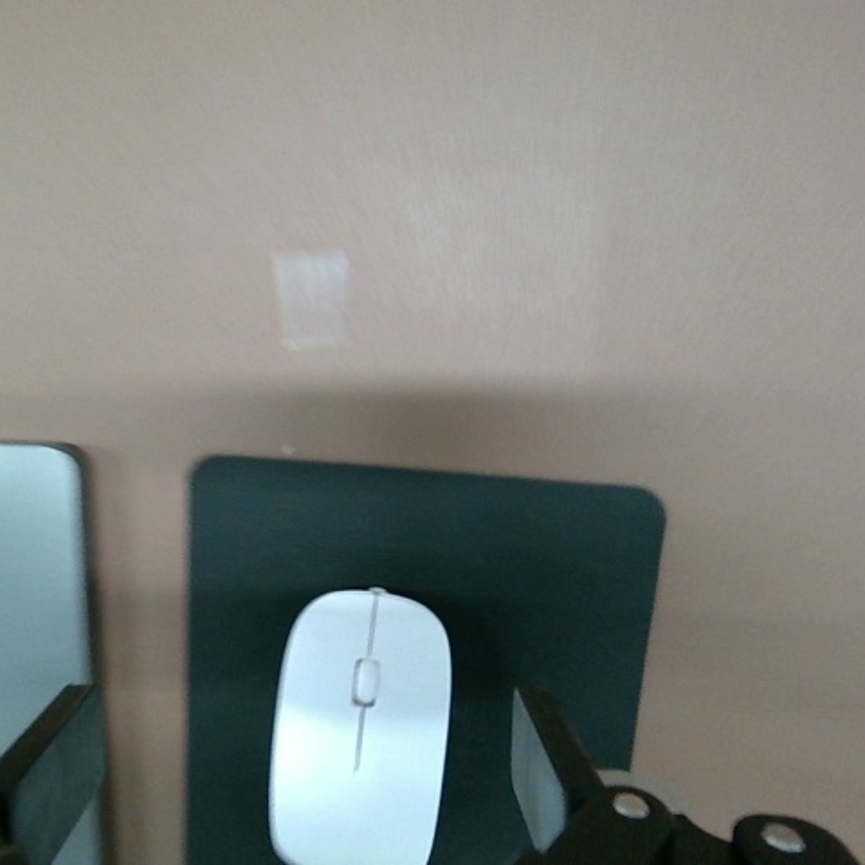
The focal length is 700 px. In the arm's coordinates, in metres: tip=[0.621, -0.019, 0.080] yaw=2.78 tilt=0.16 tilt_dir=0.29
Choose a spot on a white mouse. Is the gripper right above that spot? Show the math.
White mouse: at (366, 676)
Spot straight below the gripper: (354, 573)
Gap right in the picture ≈ 0.005 m
Gap up in the picture ≈ -0.032 m
Picture right, in the arm's axes = (cos(yaw), sin(yaw)) = (cos(2.78), sin(2.78)) = (-0.935, 0.354)
Picture up, in the arm's axes = (-sin(yaw), cos(yaw)) = (-0.354, -0.935)
Move = gap right × picture right + gap up × picture up = 0.005 × (-0.935, 0.354) + (-0.032) × (-0.354, -0.935) = (0.007, 0.032) m
Target = tip + move = (0.621, -0.019) + (0.007, 0.032) = (0.628, 0.013) m
Distance to move = √(0.007² + 0.032²) = 0.033 m
Lined up (within 0.02 m)? 0.033 ≥ 0.02, so no
